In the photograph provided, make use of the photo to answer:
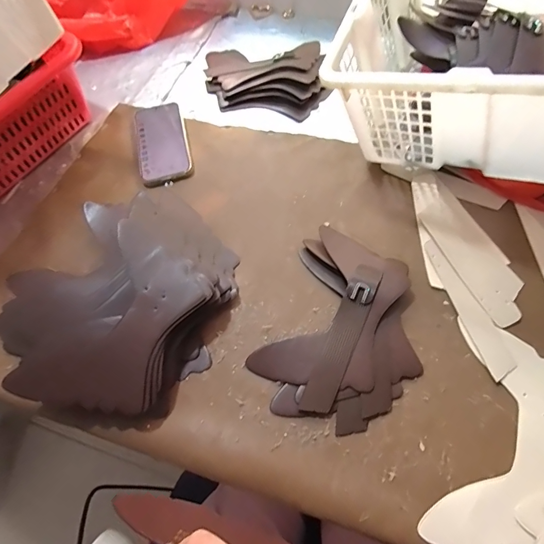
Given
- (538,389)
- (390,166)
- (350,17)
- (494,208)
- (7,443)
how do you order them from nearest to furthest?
(538,389), (350,17), (494,208), (390,166), (7,443)

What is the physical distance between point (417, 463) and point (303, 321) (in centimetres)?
18.1

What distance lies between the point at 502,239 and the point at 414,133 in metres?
0.178

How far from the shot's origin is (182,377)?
0.417 m

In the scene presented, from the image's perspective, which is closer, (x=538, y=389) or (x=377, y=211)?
(x=538, y=389)

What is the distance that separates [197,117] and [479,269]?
49.5cm

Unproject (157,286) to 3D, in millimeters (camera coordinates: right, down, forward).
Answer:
(-118, 14, 407)

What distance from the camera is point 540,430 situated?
34.3cm

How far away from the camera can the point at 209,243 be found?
475 millimetres

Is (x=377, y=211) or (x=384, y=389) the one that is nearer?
(x=384, y=389)

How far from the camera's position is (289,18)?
72.1 cm

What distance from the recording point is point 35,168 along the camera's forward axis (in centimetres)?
59.7

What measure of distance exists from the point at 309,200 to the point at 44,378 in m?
0.363

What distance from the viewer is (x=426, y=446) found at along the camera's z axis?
35.5 centimetres

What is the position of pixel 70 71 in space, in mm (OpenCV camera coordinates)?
(-286, -290, 547)

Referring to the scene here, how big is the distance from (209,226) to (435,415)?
0.351 meters

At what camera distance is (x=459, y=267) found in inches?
16.96

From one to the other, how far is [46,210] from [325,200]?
15.56 inches

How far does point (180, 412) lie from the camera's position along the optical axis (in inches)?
15.82

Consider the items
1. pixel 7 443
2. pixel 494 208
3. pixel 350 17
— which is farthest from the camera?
pixel 7 443

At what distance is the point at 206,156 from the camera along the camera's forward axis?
1.855 feet

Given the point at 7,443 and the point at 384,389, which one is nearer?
the point at 384,389

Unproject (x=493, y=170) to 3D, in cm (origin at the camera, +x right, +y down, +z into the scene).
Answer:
(27.5, -12.5, 42.5)
